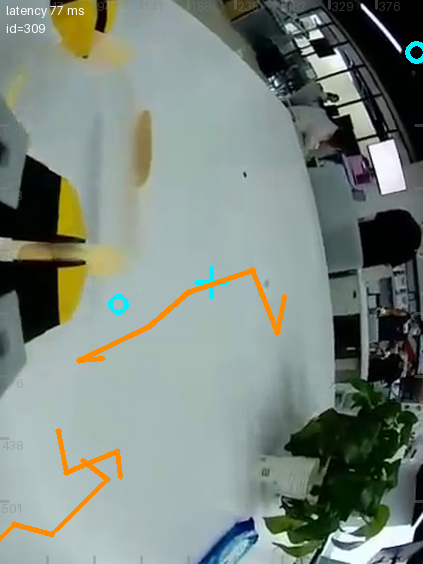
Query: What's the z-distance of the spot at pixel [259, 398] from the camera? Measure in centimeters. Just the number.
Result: 41.7
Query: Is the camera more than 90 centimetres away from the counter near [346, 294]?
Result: Yes.
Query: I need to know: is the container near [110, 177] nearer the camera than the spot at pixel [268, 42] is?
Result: Yes.
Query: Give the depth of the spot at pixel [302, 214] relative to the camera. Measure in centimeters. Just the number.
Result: 76.1
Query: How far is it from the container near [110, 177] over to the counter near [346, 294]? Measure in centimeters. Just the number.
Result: 243.2
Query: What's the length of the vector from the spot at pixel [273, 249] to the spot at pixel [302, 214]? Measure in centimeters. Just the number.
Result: 32.1
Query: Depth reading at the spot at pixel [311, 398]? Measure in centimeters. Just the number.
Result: 67.8
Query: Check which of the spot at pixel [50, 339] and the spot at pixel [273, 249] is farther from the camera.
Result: spot at pixel [273, 249]
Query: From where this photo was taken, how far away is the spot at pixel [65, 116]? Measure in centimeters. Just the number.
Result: 17.8
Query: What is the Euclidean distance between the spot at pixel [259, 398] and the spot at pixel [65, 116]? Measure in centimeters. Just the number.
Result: 48.8
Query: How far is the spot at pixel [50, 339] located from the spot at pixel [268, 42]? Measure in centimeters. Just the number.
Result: 492.1
